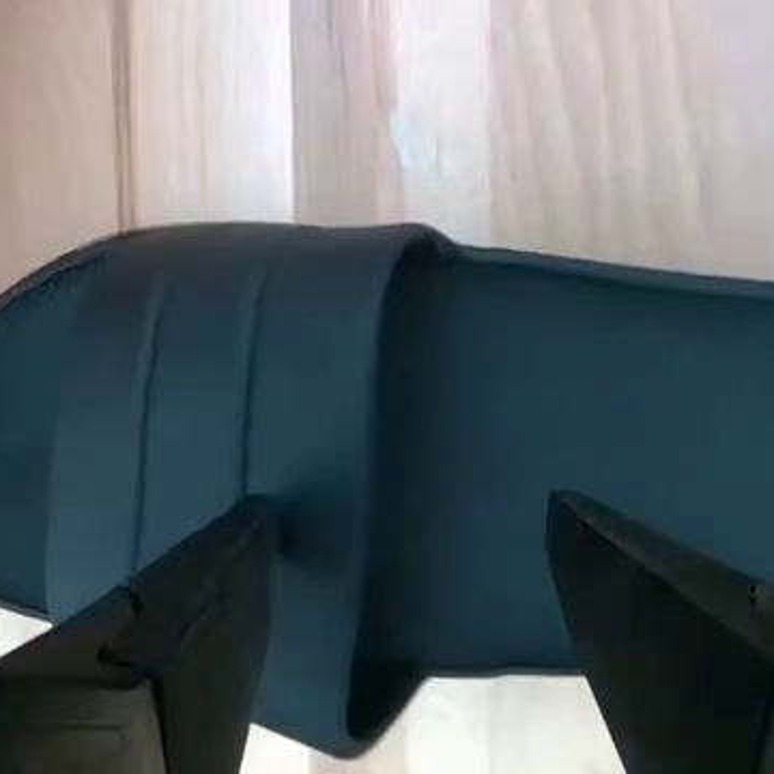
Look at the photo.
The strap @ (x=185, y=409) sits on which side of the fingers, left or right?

Left

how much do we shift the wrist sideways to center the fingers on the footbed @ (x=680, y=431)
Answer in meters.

Right by 0.058 m

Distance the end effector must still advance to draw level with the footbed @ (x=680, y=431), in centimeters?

3.3 cm

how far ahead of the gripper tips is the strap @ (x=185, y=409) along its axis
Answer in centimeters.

1.6 cm

